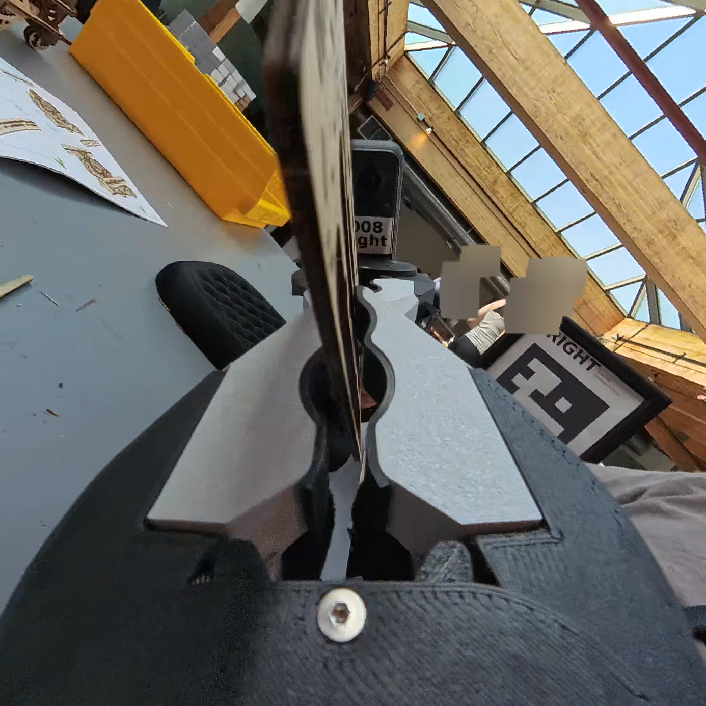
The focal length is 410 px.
In the comparison between the surface at (74, 79) and the surface at (496, 486), the closer to the camera is the surface at (496, 486).
The distance between the lens and the surface at (389, 411) is 8.5cm.
Ranking the surface at (113, 60) and the surface at (101, 496) by depth, the farther comes out as the surface at (113, 60).
